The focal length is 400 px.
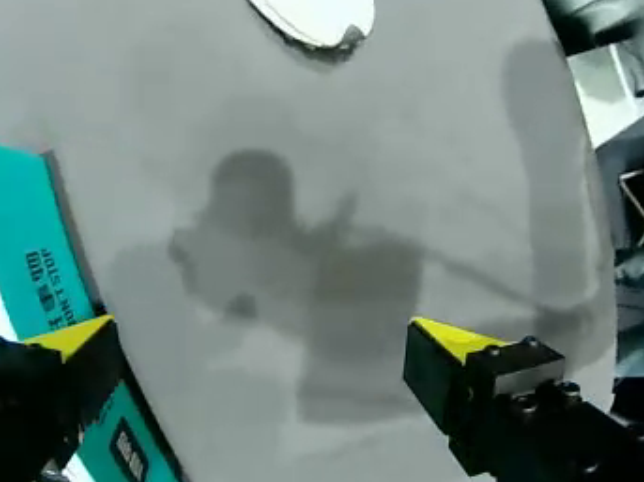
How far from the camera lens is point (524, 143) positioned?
1.342 feet

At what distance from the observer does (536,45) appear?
40.7cm

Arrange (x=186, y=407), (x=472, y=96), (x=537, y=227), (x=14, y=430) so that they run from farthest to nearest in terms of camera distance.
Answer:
(x=537, y=227) → (x=472, y=96) → (x=186, y=407) → (x=14, y=430)

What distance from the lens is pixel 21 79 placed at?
268 millimetres

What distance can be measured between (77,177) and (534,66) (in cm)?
51.6

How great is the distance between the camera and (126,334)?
0.32 meters

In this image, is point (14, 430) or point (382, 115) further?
point (382, 115)

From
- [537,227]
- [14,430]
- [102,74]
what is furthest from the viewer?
[537,227]

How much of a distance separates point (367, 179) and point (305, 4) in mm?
165

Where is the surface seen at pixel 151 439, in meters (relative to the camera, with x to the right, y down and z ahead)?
(-0.155, 0.197, 0.322)

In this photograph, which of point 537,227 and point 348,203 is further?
point 537,227

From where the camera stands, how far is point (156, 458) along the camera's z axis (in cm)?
31.5

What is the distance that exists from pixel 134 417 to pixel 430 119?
1.315 feet

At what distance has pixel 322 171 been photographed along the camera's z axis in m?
0.35

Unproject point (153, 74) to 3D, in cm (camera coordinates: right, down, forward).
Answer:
(-14.7, -14.4, 30.3)

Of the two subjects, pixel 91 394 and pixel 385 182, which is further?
pixel 385 182

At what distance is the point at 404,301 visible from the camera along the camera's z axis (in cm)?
38.5

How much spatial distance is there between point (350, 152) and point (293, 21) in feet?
0.42

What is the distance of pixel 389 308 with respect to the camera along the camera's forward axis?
38.2 centimetres

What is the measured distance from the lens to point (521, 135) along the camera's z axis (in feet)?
1.33

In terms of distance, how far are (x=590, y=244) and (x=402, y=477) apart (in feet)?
1.25

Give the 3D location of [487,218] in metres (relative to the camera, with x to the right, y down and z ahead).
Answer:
(0.178, -0.019, 0.402)

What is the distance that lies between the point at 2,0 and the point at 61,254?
0.28 m
